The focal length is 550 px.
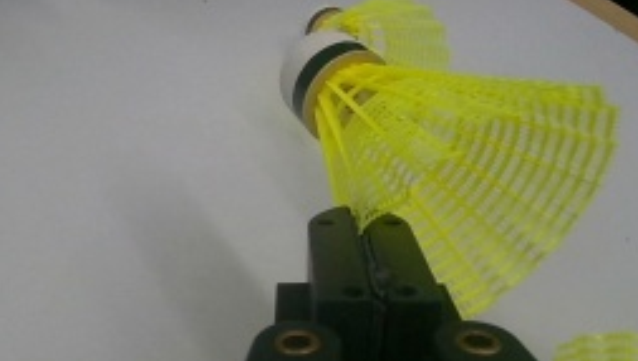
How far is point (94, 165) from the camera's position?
210 millimetres

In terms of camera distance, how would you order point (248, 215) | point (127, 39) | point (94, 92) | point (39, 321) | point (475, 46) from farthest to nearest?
point (475, 46) → point (127, 39) → point (94, 92) → point (248, 215) → point (39, 321)

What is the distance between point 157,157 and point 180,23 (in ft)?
0.33

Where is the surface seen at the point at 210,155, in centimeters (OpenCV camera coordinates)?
(-4.5, -1.0, 22.6)

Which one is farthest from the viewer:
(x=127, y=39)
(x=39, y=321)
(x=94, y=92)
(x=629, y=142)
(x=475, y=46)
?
(x=475, y=46)

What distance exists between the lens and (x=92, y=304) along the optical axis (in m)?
0.17

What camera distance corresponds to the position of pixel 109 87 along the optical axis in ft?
0.80

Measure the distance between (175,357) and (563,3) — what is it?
0.38 metres

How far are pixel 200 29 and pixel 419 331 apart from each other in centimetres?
24.8

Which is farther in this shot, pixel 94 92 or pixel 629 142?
pixel 629 142

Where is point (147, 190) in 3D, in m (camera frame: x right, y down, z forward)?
(-0.065, 0.004, 0.207)

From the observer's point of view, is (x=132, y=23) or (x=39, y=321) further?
(x=132, y=23)

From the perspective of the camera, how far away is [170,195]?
20.7cm

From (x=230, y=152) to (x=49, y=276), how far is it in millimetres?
87

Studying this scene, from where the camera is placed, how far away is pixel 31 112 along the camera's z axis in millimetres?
223

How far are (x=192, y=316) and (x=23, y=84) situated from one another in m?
0.14

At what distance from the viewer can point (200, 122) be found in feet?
0.79

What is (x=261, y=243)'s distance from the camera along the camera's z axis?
0.20 m

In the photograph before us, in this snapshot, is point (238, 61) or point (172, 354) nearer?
point (172, 354)

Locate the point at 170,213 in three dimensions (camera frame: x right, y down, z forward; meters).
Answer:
(-0.055, 0.012, 0.201)

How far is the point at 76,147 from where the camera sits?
0.21 meters

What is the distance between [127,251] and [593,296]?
17.8cm

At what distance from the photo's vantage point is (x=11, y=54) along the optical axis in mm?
246
